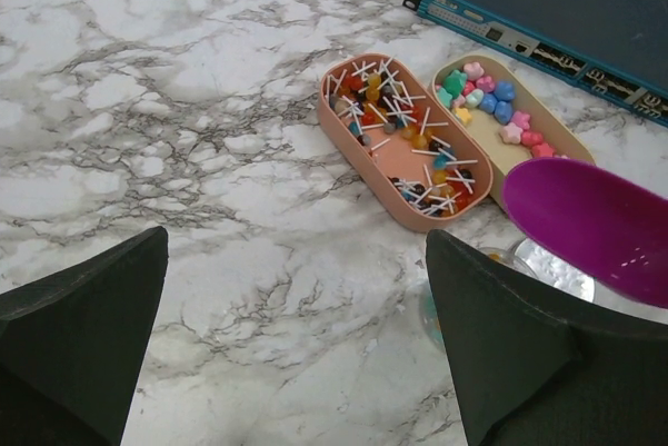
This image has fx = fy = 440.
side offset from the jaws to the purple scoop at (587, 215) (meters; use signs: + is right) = 0.169
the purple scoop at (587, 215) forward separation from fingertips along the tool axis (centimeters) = 7.0
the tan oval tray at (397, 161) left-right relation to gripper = right
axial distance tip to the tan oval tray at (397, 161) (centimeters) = 22.0
